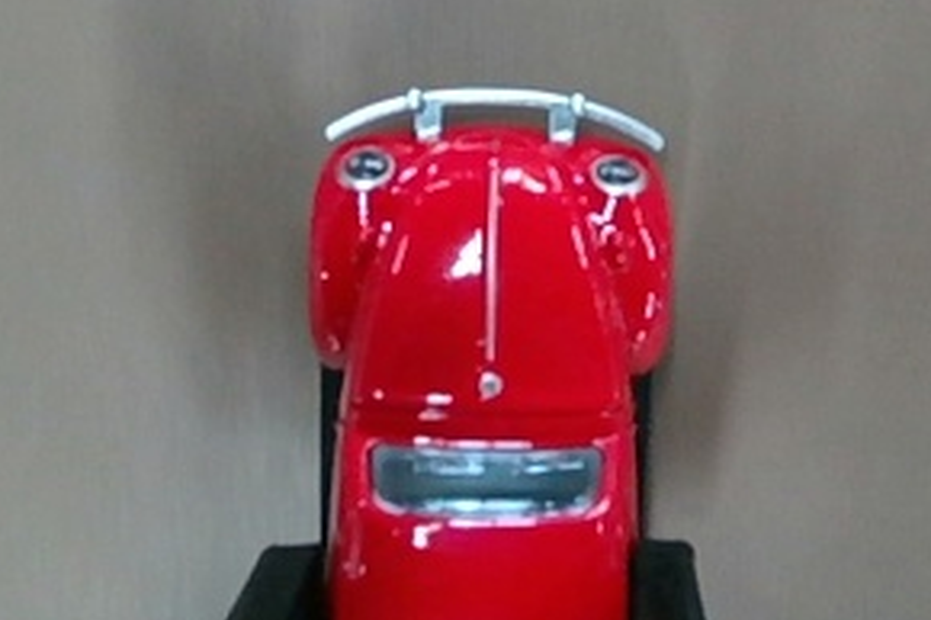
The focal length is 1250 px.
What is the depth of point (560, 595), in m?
0.138
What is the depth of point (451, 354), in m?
0.141
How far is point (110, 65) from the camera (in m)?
0.164
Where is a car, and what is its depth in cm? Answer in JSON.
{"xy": [492, 226], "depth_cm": 14.4}
